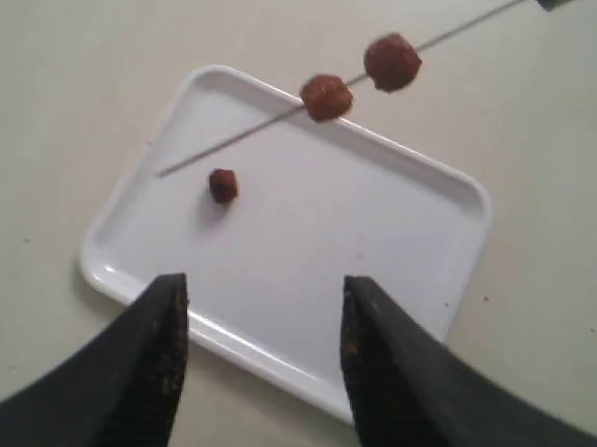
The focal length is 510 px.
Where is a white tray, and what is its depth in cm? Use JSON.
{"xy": [338, 202], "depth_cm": 38.6}
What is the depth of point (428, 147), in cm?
40.0
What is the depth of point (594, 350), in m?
0.363
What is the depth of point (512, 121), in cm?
40.6
